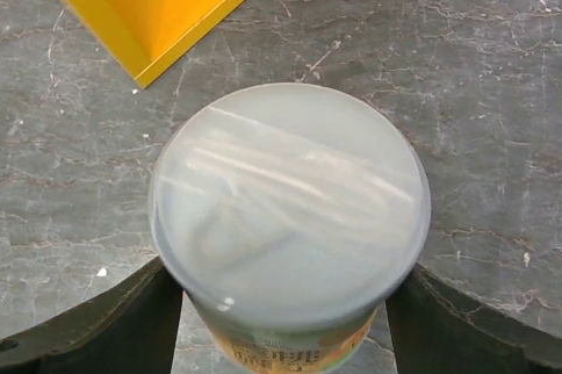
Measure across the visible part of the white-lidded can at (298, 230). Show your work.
Real size ≈ 7.1 cm
Opposite edges: (168, 141), (389, 293)
Apparent size = sqrt((389 - 168)^2 + (293 - 141)^2) = 268 px
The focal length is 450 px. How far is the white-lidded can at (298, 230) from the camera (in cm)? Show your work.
Distance = focal length * real size / apparent size = 450 * 7.1 / 268 = 11.9 cm
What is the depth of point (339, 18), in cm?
24.2
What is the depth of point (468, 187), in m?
0.22
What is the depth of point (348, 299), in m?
0.10
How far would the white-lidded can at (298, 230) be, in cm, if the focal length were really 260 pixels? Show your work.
Distance = focal length * real size / apparent size = 260 * 7.1 / 268 = 6.9 cm
